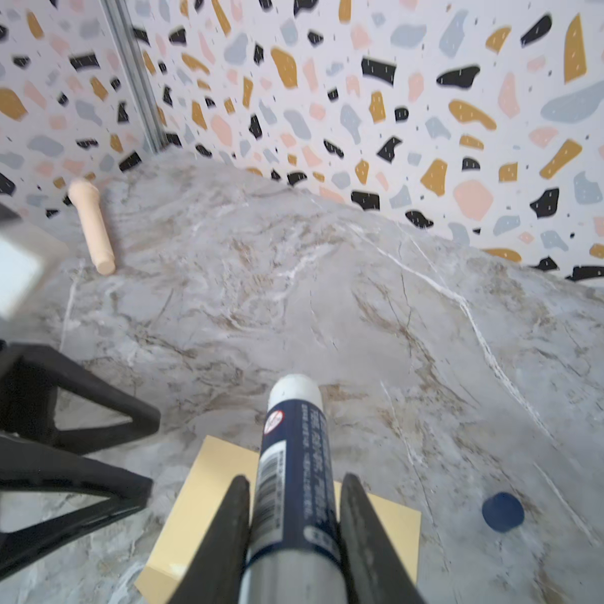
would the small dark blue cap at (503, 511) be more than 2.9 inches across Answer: no
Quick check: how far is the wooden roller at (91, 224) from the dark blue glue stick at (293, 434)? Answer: 22.7 inches
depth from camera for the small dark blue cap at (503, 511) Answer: 11.2 inches
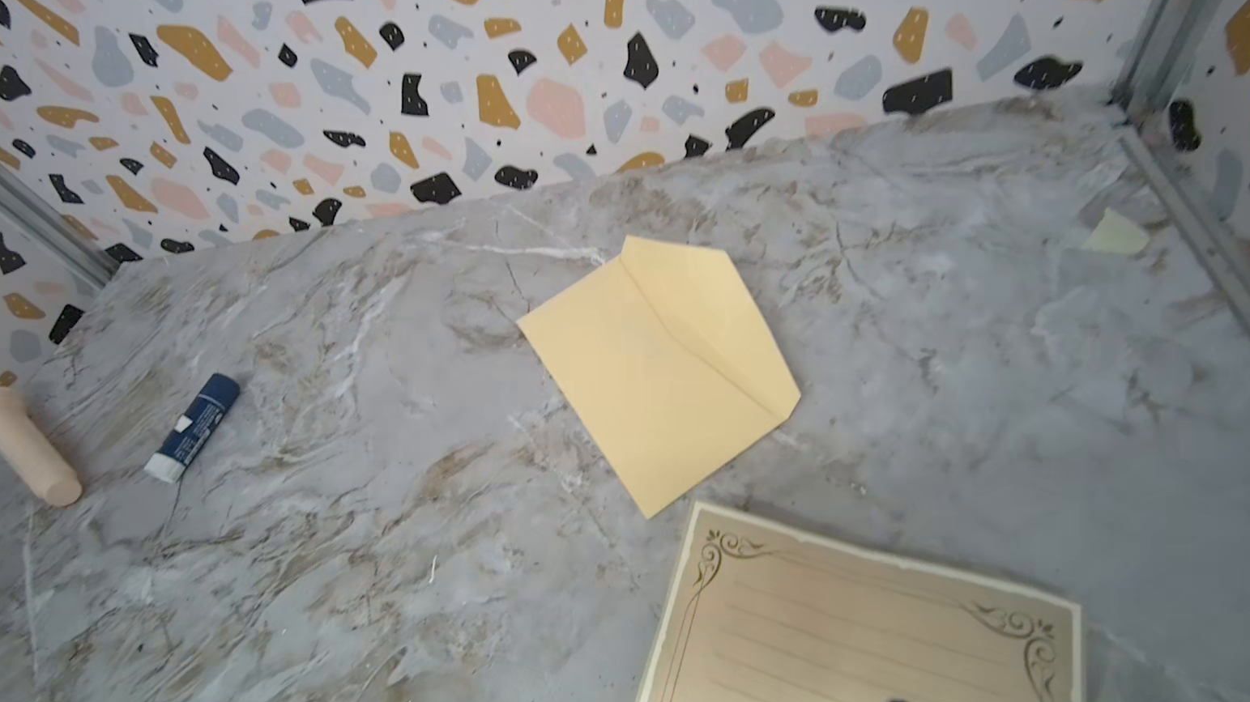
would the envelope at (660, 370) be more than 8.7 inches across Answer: no
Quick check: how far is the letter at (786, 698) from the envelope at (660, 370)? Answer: 8.5 inches
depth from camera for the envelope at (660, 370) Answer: 15.9 inches
